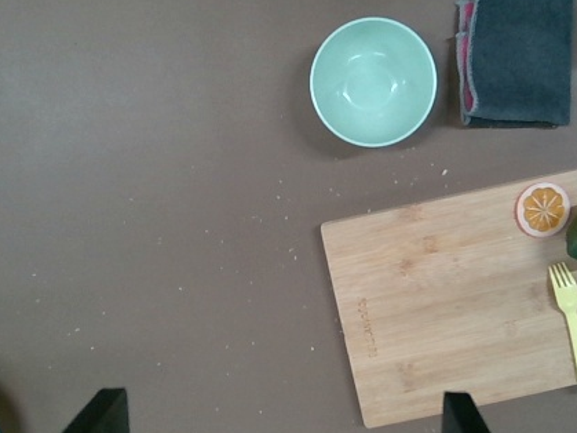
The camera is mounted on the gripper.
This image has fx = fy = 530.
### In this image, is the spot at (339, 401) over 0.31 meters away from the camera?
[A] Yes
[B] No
[A]

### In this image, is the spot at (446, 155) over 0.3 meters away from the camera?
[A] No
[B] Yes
[B]

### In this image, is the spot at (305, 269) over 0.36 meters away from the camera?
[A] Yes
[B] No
[A]

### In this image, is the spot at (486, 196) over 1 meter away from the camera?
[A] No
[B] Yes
[A]

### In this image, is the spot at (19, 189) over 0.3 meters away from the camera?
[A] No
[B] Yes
[B]

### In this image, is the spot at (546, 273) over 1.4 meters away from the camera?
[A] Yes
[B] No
[B]

